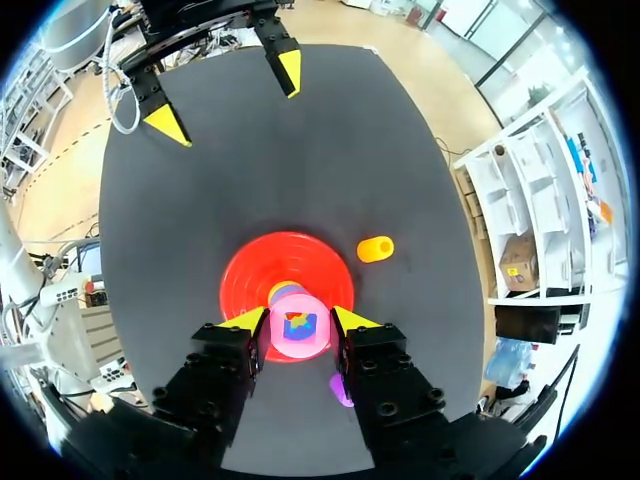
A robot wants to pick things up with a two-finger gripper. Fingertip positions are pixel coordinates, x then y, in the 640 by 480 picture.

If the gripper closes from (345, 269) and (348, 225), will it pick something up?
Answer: No

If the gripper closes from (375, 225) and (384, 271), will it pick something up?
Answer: Yes

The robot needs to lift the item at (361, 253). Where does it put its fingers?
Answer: [[369, 232], [376, 268]]

